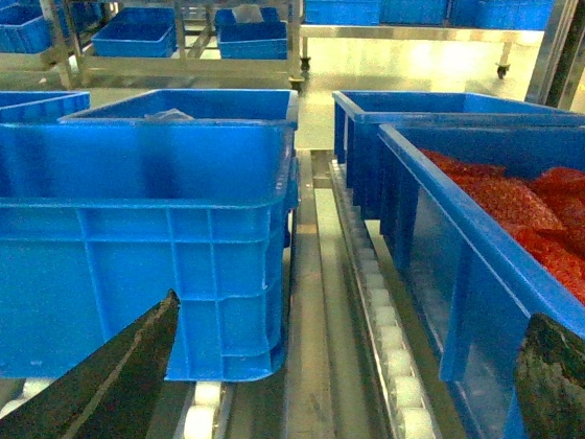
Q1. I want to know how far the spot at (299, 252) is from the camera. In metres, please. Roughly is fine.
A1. 0.55 m

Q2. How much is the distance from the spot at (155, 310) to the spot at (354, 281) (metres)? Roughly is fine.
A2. 0.48 m

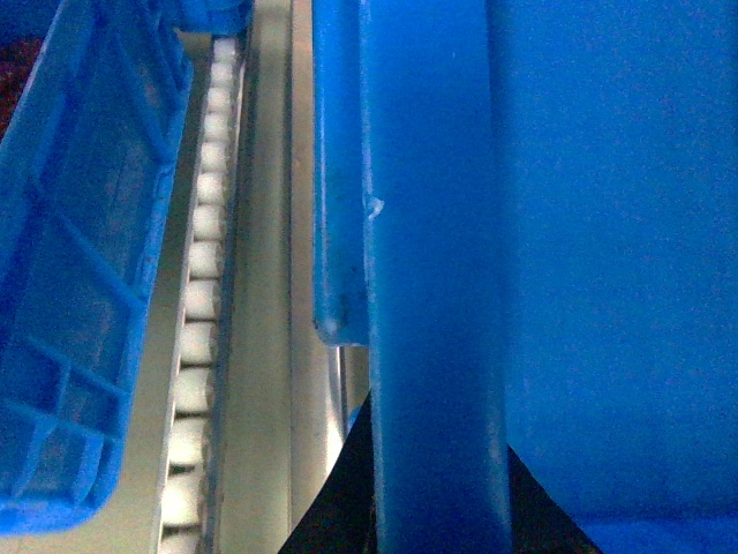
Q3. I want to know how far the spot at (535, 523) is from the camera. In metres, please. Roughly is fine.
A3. 0.06 m

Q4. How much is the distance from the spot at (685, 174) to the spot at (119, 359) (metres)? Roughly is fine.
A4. 0.35 m

